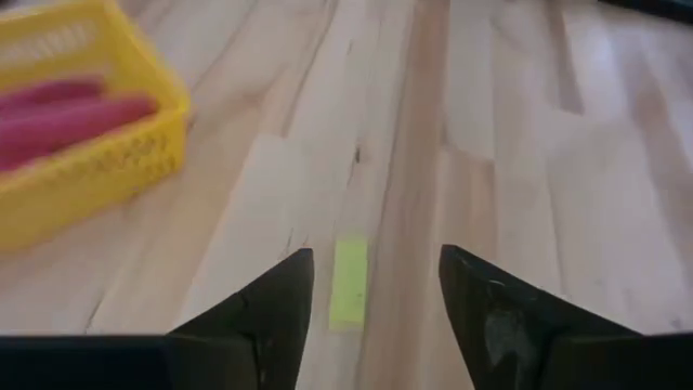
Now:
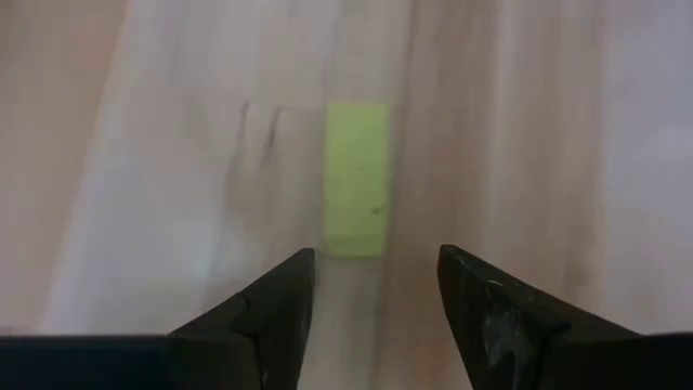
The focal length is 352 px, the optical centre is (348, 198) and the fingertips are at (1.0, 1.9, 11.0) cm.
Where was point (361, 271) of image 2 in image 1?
[347, 341]
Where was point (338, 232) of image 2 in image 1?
[337, 308]
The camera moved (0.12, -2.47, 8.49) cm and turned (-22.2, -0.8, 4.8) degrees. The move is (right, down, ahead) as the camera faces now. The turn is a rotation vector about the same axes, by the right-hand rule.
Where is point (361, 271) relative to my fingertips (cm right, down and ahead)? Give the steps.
In image 1: (347, 341)
Lens distortion: small
With the camera's turn undone = (347, 341) rotated by (22.2, 0.8, -4.8) degrees = (357, 197)
Disparity in y = 197 - 271 = -74 px
Pixels from centre = 197 - 198 = -1 px
Depth = (focal length * move down - pixels from centre * move ahead) / disparity = (352 * (-2.47) - (-1) * 8.49) / (-74) = (-869.44 - (-8.49)) / (-74) = -860.95 / (-74) = 11.6 cm
Right of the camera = (x - centre x) * depth / focal length = (361 - 348) * 11.6 / 352 = 0.4 cm
Down from the camera = (y - centre y) * depth / focal length = (271 - 198) * 11.6 / 352 = 2.4 cm
From the fingertips = (right, down, depth) - fingertips = (0.4, 2.4, 11.6) - (1.0, 1.9, 11.0) = (-0.6, 0.5, 0.6) cm
Is that point where the fingertips would close? yes
